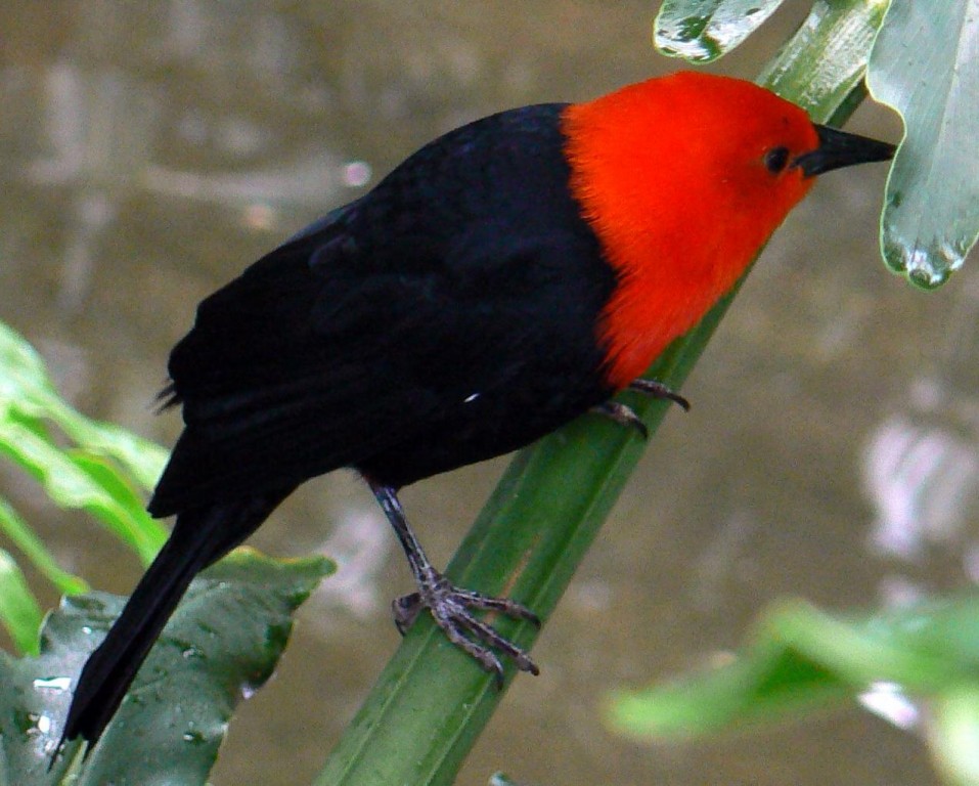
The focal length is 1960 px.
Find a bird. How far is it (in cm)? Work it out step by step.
Pixel: (463, 322)
Endpoints: (58, 746), (789, 101)
Apparent size = sqrt((789 - 58)^2 + (746 - 101)^2) = 975 px
True size ≈ 21.5 cm
Depth = focal length * true size / apparent size = 1960 * 21.5 / 975 = 43.2 cm
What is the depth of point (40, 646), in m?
0.40
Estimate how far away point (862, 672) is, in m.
0.20
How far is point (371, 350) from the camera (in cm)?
43.8
